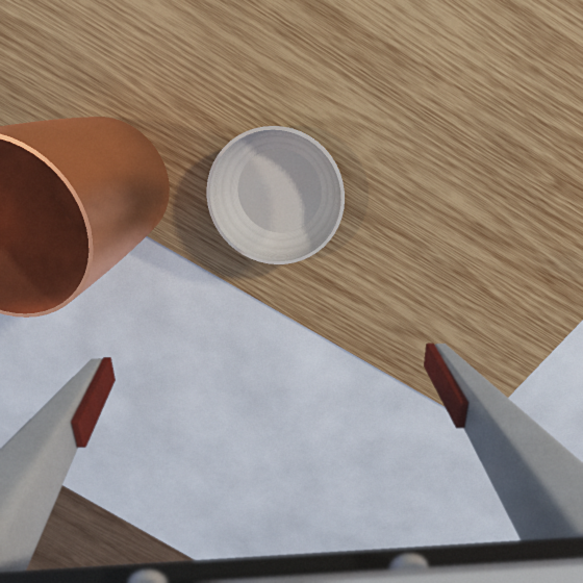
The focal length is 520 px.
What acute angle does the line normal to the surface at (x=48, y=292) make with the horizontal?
1°

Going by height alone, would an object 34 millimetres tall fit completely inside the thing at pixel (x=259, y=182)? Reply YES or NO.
NO

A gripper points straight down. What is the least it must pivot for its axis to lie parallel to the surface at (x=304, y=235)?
50°

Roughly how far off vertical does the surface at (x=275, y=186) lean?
90°

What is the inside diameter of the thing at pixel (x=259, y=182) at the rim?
84 millimetres

